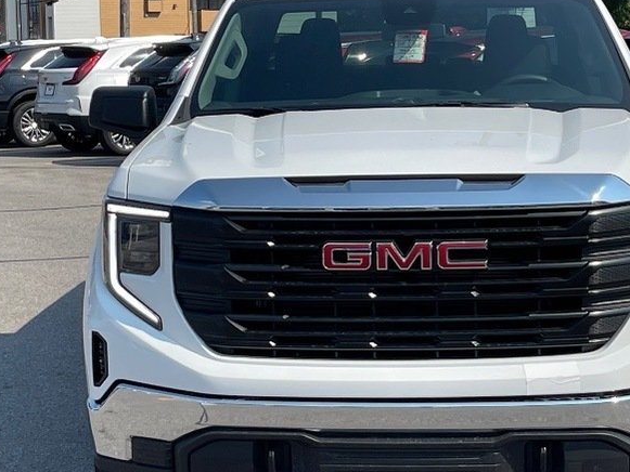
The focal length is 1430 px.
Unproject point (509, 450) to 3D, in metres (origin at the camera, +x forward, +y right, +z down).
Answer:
(3.91, 0.53, 0.59)

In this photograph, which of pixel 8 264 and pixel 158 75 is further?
pixel 158 75

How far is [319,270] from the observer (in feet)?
13.1

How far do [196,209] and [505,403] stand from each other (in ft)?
3.33

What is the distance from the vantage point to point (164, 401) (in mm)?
4021

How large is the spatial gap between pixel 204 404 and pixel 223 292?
0.32m

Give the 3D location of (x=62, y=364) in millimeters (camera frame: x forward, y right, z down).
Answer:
(7196, -1264, 642)

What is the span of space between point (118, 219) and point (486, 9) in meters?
2.20

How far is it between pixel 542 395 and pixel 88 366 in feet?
4.40

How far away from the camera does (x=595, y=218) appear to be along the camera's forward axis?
3949 millimetres

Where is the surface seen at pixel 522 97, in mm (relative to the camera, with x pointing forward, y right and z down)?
(5294, 770, -514)

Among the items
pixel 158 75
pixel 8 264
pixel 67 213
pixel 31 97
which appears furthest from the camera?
pixel 31 97

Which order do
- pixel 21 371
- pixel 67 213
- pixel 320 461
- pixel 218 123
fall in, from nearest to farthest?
pixel 320 461, pixel 218 123, pixel 21 371, pixel 67 213

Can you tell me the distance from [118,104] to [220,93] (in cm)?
49

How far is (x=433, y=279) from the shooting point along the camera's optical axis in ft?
13.1

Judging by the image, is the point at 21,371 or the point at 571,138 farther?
the point at 21,371

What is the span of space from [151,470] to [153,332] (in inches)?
15.4

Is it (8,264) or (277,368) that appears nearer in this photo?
(277,368)

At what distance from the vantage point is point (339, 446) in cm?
391

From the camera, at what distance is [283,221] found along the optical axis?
157 inches

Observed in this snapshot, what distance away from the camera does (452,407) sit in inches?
153

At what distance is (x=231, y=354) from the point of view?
406cm

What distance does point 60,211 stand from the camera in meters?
13.8
